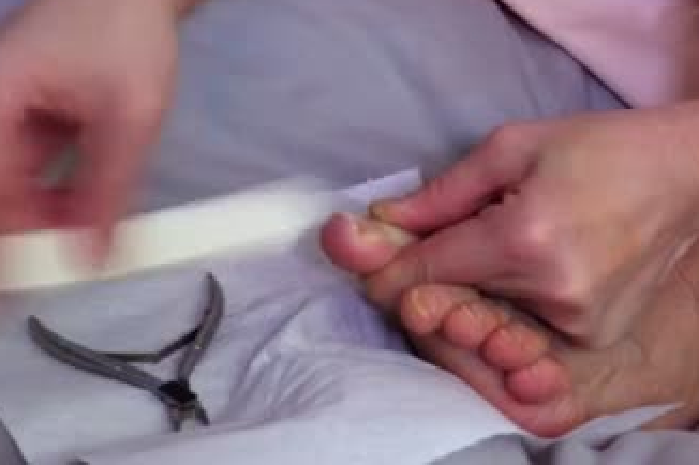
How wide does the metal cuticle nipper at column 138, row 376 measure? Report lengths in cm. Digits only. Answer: 5.5
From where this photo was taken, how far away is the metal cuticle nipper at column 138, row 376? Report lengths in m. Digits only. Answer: 0.752
